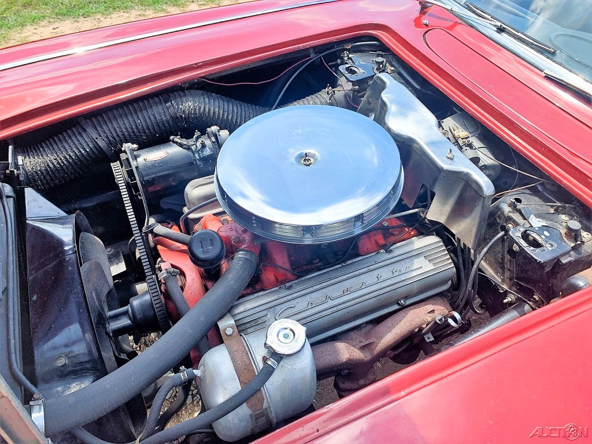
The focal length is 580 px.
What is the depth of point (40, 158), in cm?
123.2
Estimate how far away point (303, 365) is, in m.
0.95
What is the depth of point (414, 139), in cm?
114.3
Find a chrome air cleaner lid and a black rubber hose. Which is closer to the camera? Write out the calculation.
Chrome air cleaner lid: at (309, 174), depth: about 105.5 cm
Black rubber hose: at (134, 129), depth: about 129.6 cm
Compare the depths: 105.5 < 129.6
Answer: chrome air cleaner lid
